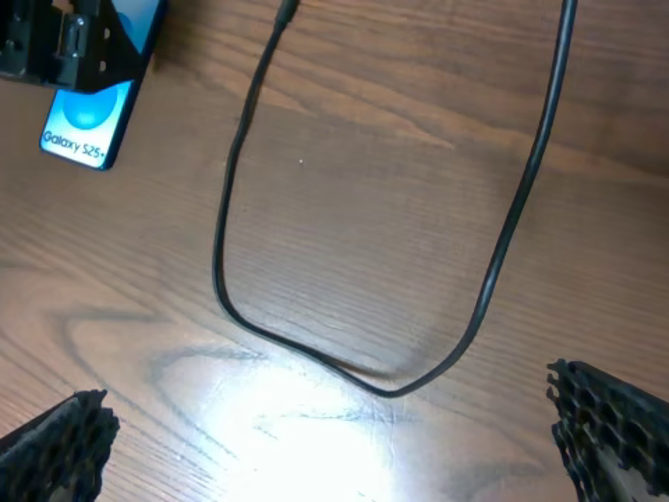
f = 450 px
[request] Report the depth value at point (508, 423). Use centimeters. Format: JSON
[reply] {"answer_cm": 28.7}
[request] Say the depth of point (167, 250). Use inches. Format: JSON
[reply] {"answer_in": 13.5}
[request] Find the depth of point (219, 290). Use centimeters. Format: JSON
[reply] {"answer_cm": 33.3}
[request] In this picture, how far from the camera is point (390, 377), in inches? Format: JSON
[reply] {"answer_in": 11.9}
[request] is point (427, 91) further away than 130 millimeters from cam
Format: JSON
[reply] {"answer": true}
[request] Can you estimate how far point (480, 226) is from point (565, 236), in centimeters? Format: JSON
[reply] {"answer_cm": 5.1}
